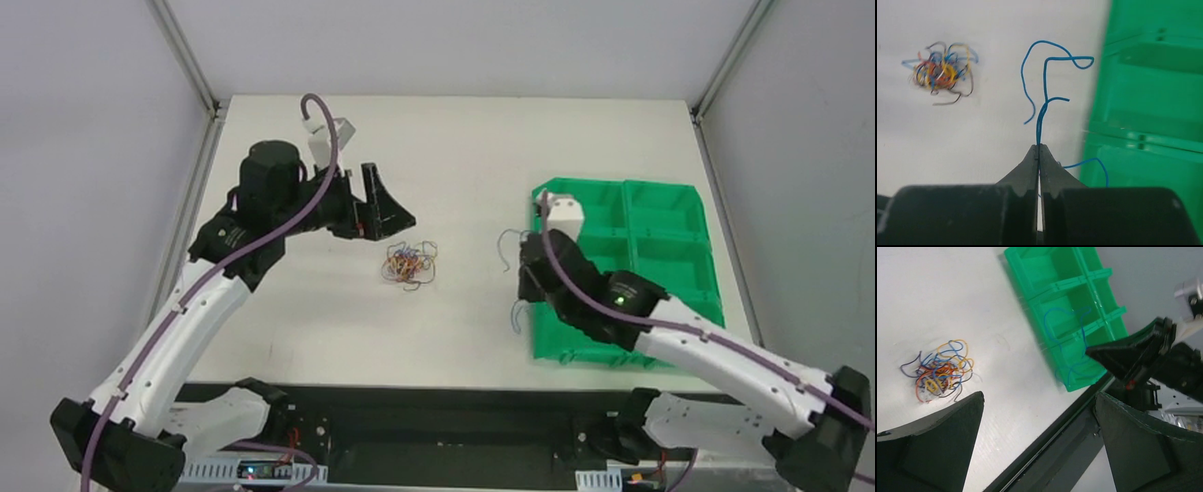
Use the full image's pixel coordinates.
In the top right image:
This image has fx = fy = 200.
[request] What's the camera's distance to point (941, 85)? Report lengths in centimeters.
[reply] 32 centimetres
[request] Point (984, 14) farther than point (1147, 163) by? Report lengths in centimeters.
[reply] 5 centimetres
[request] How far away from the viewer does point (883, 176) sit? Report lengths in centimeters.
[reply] 36 centimetres
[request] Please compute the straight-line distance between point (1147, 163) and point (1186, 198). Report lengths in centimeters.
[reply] 7 centimetres
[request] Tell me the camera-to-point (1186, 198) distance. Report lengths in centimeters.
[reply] 28 centimetres
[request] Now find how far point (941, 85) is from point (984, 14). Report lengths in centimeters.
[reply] 14 centimetres
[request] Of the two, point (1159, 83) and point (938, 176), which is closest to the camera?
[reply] point (1159, 83)
